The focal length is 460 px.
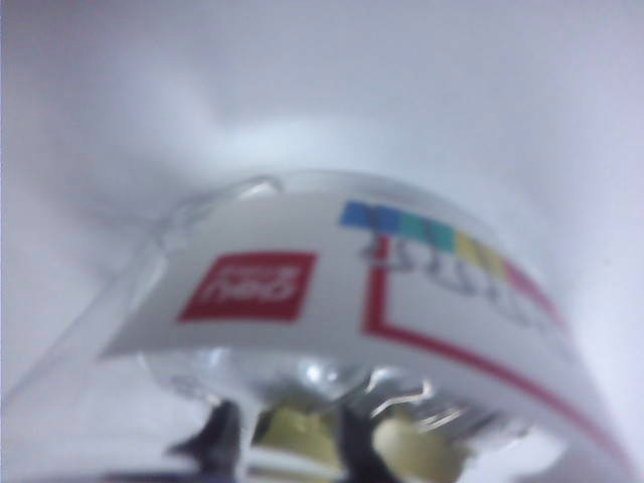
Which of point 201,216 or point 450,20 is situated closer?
point 450,20

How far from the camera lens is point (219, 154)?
82 millimetres

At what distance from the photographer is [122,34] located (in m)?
0.074

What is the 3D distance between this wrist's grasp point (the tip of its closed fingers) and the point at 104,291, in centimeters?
5.2

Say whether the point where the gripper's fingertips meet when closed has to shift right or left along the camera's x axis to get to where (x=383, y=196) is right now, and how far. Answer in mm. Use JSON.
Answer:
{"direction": "right", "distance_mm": 19}

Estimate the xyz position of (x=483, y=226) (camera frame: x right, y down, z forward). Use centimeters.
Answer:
(2.7, -0.3, 8.1)

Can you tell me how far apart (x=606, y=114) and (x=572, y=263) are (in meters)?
0.028

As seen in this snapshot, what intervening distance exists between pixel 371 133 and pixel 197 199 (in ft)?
0.118

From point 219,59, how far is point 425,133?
1.38 inches

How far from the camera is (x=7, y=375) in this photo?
0.130 m

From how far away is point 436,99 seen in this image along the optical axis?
72 mm

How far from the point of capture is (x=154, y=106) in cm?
7.9

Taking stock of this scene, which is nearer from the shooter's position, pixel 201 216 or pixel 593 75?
pixel 593 75

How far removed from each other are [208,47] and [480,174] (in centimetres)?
4.9

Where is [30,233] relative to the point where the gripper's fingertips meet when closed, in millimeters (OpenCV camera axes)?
(-56, -40, 5)

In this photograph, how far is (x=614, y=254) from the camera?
3.24 inches

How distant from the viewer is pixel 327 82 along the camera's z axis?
2.87 inches

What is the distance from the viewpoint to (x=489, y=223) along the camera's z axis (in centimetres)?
8.1

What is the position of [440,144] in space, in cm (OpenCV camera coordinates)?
(1.8, -1.6, 7.6)

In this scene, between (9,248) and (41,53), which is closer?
(41,53)

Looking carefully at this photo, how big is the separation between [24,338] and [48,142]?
0.200ft

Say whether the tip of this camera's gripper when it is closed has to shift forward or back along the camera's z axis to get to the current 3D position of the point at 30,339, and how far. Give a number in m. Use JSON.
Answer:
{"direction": "forward", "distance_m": 0.025}

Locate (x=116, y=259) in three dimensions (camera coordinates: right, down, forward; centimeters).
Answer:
(-4.7, 0.4, 10.0)

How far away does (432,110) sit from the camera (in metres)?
0.073
